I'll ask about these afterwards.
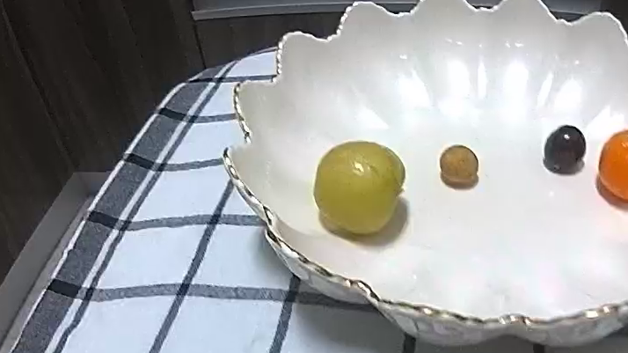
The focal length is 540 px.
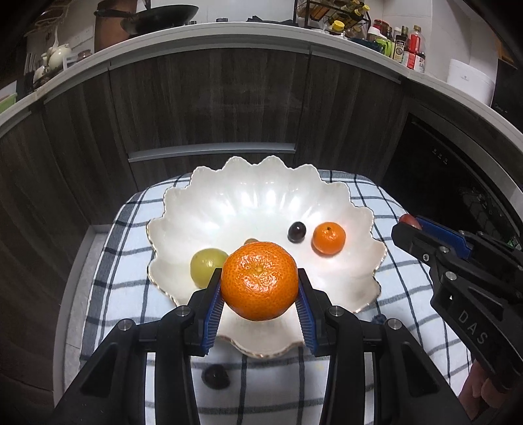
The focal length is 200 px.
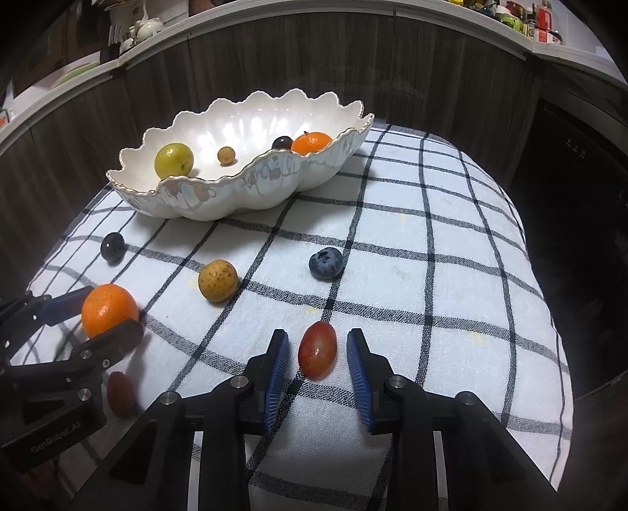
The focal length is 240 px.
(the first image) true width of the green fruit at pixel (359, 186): 1.7 inches
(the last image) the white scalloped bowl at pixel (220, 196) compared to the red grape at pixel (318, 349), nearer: the red grape
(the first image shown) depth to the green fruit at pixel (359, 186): 10.3 inches
